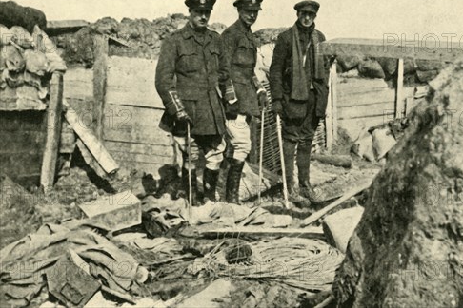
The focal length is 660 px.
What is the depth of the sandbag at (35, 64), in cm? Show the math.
Opposite edges: (35, 50), (36, 75)
True span: about 27.9 cm
Span in the image = sqrt((36 - 35)^2 + (75 - 50)^2) = 25 px
Distance from the camera = focal length * true span / span in the image = 660 * 27.9 / 25 = 736.6 cm
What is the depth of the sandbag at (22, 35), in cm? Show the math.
Opposite edges: (9, 29), (33, 43)
True span: about 31.7 cm
Span in the image = sqrt((33 - 9)^2 + (43 - 29)^2) = 28 px
Distance from the camera = focal length * true span / span in the image = 660 * 31.7 / 28 = 747.2 cm
